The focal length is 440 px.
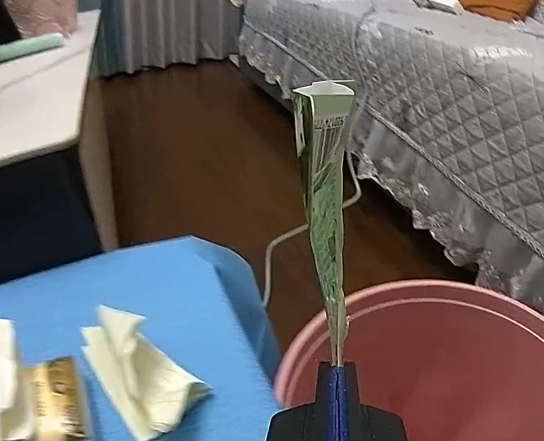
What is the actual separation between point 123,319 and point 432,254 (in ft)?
2.388

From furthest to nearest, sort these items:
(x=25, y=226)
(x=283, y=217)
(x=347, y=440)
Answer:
(x=283, y=217), (x=25, y=226), (x=347, y=440)

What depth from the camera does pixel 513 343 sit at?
0.320 meters

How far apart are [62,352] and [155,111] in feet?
4.622

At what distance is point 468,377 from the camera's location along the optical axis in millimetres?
361

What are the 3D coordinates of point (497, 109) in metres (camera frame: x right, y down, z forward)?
(0.311, -0.165, 0.543)

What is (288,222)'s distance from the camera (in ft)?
3.047

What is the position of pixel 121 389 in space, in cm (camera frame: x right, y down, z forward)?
(-8.7, 9.1, 21.9)

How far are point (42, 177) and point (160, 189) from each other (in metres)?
0.794

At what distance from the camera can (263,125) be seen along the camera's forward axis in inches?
54.51

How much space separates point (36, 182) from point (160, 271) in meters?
0.114

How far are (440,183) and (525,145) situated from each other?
0.660 ft

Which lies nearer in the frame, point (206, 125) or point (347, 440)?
point (347, 440)

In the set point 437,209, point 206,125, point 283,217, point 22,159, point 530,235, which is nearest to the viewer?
point 22,159

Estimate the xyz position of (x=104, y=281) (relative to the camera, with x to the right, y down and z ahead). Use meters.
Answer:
(-0.124, 0.042, 0.302)

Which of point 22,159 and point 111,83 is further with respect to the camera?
point 111,83

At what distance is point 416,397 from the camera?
39.4cm

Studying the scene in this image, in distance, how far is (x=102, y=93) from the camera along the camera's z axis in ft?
5.829

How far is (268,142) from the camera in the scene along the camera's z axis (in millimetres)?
1278

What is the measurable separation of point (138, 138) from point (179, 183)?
357 millimetres

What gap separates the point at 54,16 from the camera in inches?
26.73

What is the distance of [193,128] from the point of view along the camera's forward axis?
138.6 centimetres

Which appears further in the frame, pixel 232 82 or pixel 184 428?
pixel 232 82
